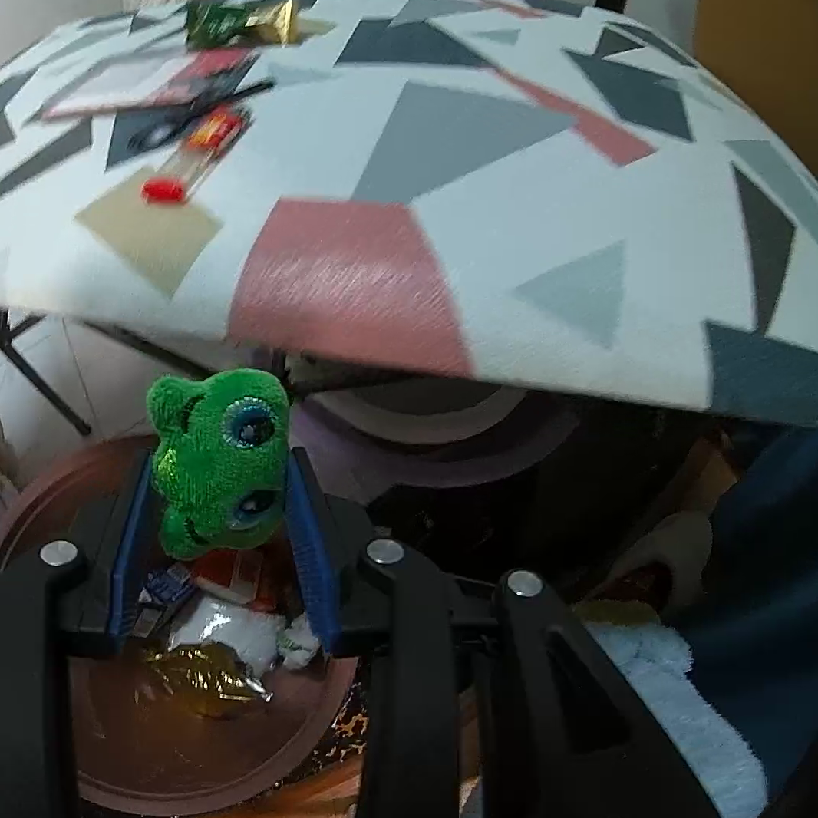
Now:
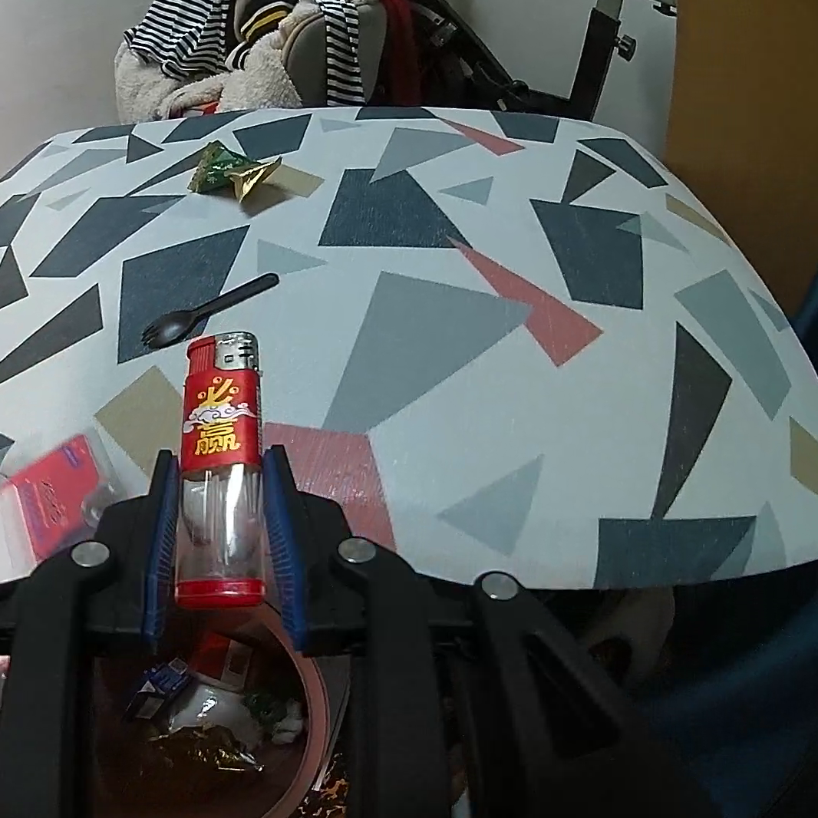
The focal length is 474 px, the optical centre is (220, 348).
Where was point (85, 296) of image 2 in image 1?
[76, 128]
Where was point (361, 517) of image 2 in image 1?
[410, 292]
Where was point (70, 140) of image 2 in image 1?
[72, 28]
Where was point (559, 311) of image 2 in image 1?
[608, 126]
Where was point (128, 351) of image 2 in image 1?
[116, 158]
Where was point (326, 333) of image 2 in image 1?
[348, 124]
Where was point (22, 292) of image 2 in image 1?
[10, 140]
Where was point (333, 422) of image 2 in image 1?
[363, 194]
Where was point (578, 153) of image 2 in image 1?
[606, 29]
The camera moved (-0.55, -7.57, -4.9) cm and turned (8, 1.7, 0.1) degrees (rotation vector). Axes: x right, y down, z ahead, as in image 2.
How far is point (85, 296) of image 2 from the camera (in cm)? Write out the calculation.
Same point in image 1: (76, 128)
Lens distortion: too large to triangulate
Depth ≈ 37.9 cm
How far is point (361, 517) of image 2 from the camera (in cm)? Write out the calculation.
Same point in image 1: (410, 292)
Lens distortion: too large to triangulate
Depth ≈ 20.2 cm
